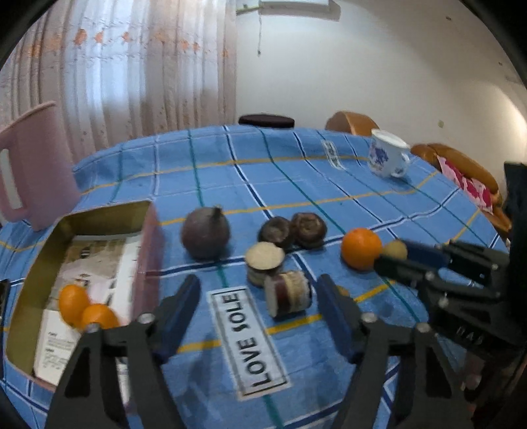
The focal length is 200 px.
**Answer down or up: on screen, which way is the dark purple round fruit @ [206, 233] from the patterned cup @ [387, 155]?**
Down

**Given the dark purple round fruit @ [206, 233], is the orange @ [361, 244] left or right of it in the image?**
Right

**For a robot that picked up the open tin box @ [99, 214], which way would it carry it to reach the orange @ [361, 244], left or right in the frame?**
Right

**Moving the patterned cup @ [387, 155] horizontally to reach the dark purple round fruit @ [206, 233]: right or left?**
Left

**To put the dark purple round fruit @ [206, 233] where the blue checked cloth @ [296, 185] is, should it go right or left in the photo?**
Right

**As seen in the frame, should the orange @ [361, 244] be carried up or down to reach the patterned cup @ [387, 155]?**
Up

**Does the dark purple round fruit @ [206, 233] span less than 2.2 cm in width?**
No

